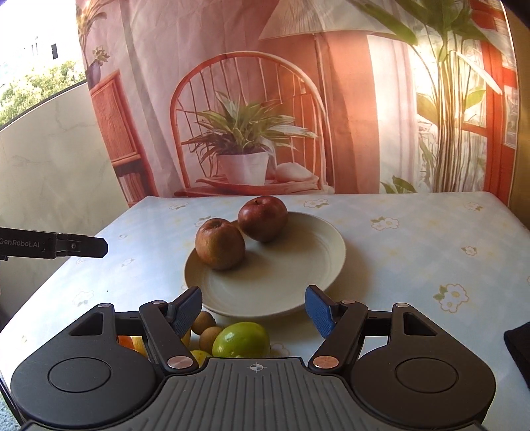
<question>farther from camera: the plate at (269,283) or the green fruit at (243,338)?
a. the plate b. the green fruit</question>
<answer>a</answer>
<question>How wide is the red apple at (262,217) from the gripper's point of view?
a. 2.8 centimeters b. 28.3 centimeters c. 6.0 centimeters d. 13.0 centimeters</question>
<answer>c</answer>
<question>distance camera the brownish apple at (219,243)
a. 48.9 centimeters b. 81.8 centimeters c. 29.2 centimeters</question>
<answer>c</answer>
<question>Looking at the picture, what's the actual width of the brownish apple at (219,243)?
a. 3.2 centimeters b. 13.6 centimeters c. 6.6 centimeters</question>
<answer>c</answer>
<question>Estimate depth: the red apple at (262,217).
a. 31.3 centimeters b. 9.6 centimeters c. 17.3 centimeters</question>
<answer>a</answer>
